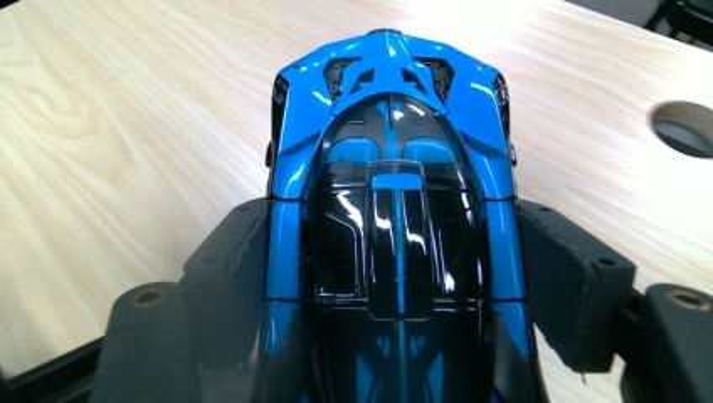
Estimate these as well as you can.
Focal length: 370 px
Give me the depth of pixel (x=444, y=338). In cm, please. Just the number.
7.6
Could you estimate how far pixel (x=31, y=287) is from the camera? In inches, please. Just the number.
8.1
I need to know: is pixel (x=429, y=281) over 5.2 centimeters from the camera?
Yes
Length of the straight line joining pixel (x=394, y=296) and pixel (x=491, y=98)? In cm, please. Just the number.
5.3
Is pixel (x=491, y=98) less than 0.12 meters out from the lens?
Yes
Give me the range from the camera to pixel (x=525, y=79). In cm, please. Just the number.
26.5
